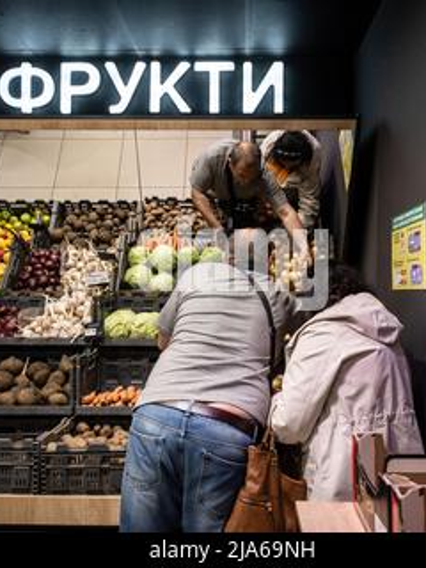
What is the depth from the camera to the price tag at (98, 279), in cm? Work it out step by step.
Opposite edges: (86, 278), (110, 278)
Actual span parallel to the image plane: about 16.3 cm
Apparent span = 110 - 86 = 24 px
Focal length: about 600 px
Depth = focal length * actual span / apparent span = 600 * 16.3 / 24 = 407.5 cm
